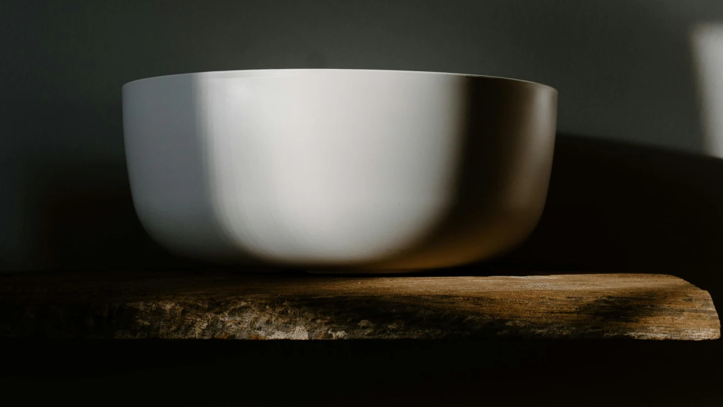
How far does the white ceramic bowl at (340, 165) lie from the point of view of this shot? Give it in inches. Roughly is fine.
29 in
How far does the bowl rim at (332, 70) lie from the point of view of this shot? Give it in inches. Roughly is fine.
28 in
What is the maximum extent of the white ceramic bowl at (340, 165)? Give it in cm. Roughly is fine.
24 cm
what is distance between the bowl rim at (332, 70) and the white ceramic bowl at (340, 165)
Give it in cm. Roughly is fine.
5 cm
